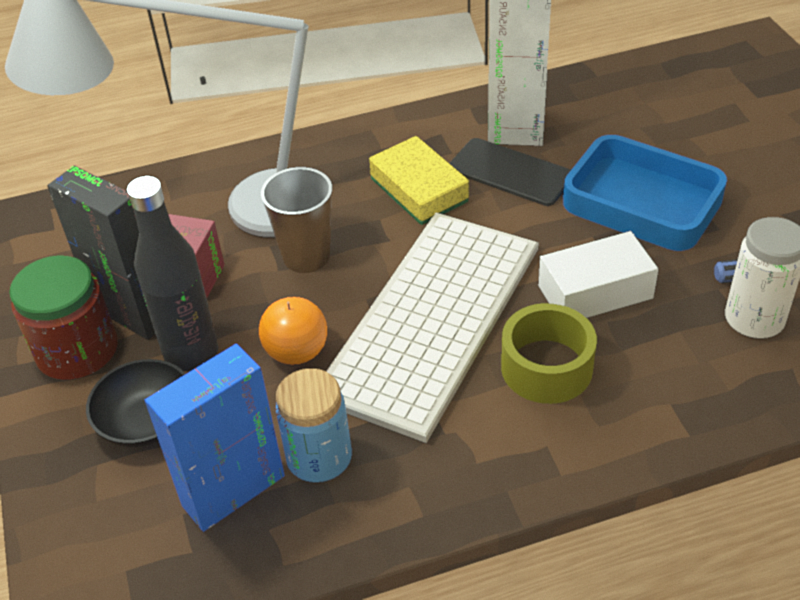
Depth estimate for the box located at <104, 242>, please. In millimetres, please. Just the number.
1092
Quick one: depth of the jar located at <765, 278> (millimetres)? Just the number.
1075
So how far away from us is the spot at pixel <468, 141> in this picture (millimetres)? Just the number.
1395
